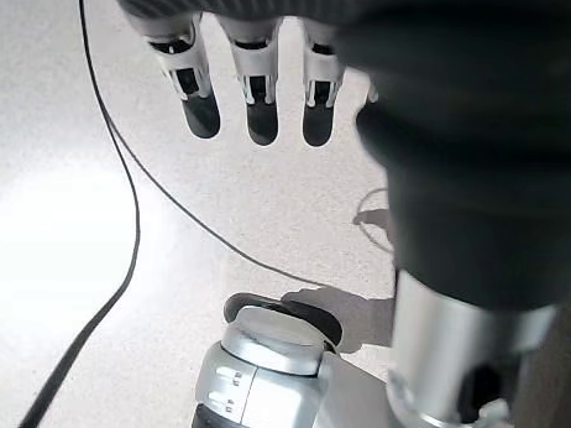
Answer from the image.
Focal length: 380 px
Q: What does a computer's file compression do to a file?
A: It makes the file take up less space.
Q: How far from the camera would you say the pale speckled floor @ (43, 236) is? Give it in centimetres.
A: 60.3 cm.
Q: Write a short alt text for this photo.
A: Robotic fingers and silver-and-black machine parts above a pale speckled surface with a dark cable.
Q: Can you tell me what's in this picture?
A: A wrist camera looks past dark-tipped robotic fingers and a large blurry black and silver part at a pale surface, with a thin dark cable on the left and a silver and white mechanical part at the bottom.
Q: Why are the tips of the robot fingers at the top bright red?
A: The fingertips aren't red; they are black or dark grey.
